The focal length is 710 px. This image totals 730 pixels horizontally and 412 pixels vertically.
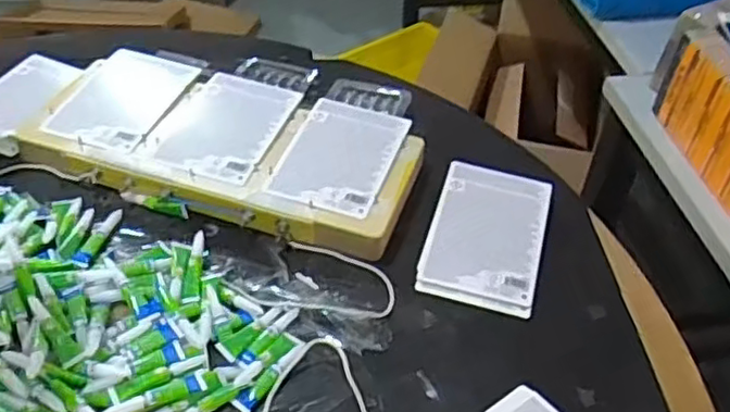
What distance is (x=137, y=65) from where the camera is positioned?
885mm

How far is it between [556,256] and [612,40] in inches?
18.78

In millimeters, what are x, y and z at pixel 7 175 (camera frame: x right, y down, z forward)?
(-393, -33, 786)

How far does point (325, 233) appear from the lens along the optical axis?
71.6 cm

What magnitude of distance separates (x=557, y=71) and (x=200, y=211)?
118.9cm

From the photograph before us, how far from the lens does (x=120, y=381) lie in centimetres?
58.5

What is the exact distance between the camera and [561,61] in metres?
1.683

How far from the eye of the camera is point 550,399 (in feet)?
1.998

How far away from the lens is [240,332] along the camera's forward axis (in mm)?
637

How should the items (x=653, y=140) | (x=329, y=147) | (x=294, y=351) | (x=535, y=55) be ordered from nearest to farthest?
(x=294, y=351), (x=329, y=147), (x=653, y=140), (x=535, y=55)

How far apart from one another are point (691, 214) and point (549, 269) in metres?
0.221

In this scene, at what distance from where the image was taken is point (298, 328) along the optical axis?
660mm

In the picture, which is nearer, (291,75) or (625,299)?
(625,299)

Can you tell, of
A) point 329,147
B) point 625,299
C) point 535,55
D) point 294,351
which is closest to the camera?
point 294,351

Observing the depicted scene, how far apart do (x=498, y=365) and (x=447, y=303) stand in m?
0.084

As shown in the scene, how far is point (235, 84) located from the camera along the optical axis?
33.83 inches

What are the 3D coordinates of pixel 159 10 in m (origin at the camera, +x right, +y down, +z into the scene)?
(-0.673, -0.639, 2.349)

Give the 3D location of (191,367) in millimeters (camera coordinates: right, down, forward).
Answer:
(-148, 138, 605)

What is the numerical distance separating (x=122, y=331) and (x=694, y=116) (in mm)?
675

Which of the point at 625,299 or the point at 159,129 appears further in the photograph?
the point at 159,129

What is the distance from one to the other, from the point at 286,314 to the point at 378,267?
0.109 meters

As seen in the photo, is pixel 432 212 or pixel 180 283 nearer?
pixel 180 283

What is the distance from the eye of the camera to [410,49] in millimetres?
2250
